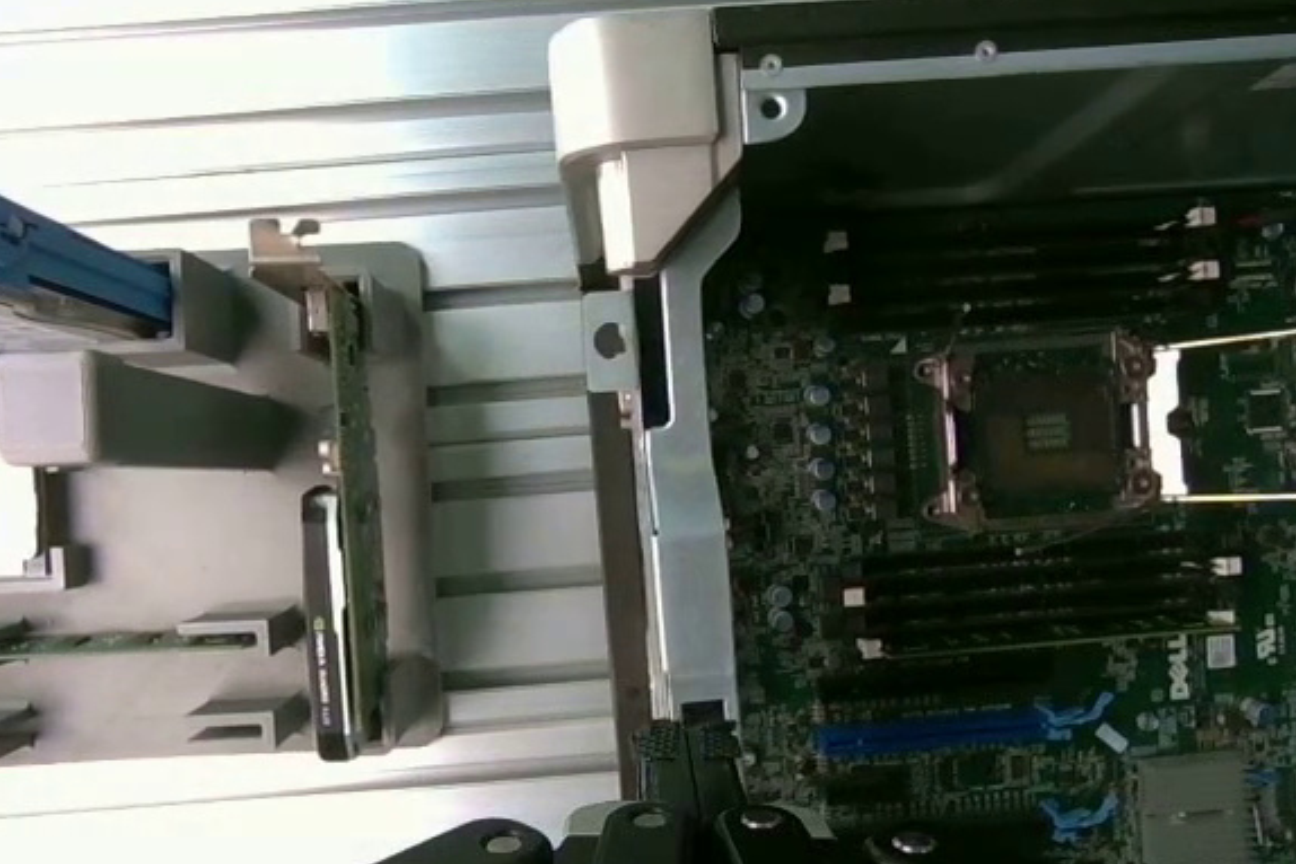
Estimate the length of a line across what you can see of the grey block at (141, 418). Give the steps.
Physical size ≈ 2.7 cm
Edges: (141, 465), (142, 368)
Apparent size = √((142 - 141)² + (465 - 368)²) = 97 px
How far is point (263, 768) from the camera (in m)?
0.37
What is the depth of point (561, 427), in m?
0.37
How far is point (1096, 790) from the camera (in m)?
0.36
